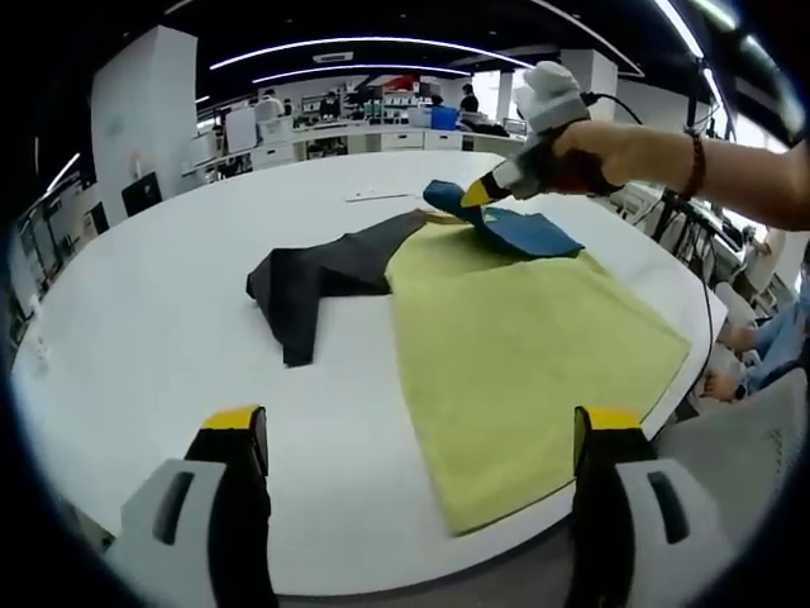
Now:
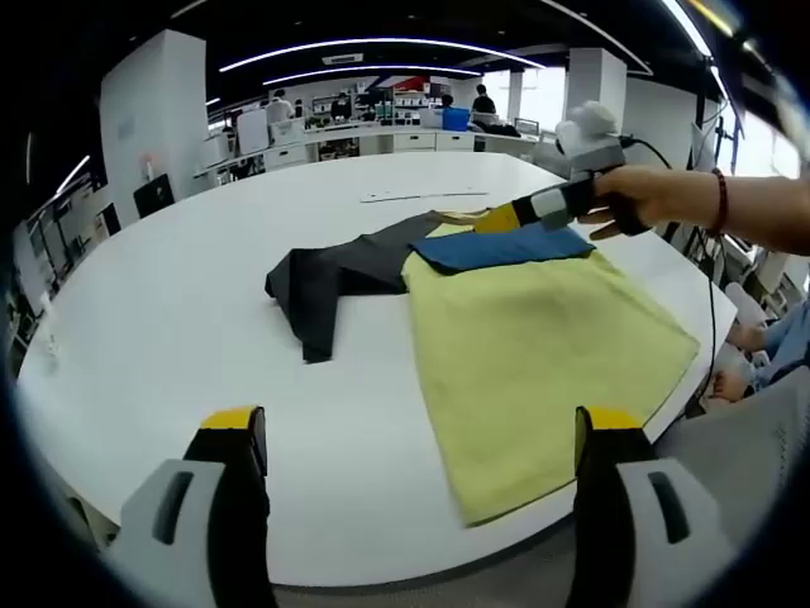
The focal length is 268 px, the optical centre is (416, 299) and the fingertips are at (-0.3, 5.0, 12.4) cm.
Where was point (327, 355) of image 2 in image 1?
[307, 359]
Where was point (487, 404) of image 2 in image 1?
[472, 408]
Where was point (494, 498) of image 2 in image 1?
[481, 505]
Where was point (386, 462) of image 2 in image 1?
[369, 469]
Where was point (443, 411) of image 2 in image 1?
[426, 415]
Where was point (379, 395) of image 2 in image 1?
[361, 400]
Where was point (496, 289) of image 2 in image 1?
[481, 289]
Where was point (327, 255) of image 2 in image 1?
[309, 255]
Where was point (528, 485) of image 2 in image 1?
[516, 492]
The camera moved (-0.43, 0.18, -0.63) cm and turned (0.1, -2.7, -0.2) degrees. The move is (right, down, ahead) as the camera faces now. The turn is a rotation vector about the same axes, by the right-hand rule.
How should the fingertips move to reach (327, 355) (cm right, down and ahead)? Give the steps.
Match in image 1: (307, 359)
Lens distortion: small
With the camera's turn undone = (307, 359) rotated by (-0.1, 2.7, 0.2) degrees = (321, 358)
Parallax in x = 321 - 327 = -6 px, too small to triangulate
Depth by eye: about 22.7 cm
Right of the camera: about -8.0 cm
Down from the camera: about 5.1 cm
Offset = (right, down, depth) - fingertips = (-8.0, 5.1, 22.7) - (-0.3, 5.0, 12.4) = (-7.7, 0.1, 10.3) cm
Between the fingers? no
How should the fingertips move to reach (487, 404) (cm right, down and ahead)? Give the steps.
Match in image 1: (472, 408)
Lens distortion: small
With the camera's turn undone = (472, 408) rotated by (-0.1, 2.7, 0.2) degrees = (485, 410)
Parallax in y = 410 - 404 = 6 px, too small to triangulate
Depth by eye: about 18.9 cm
Right of the camera: about 5.4 cm
Down from the camera: about 8.1 cm
Offset = (right, down, depth) - fingertips = (5.4, 8.1, 18.9) - (-0.3, 5.0, 12.4) = (5.7, 3.1, 6.5) cm
Between the fingers? no
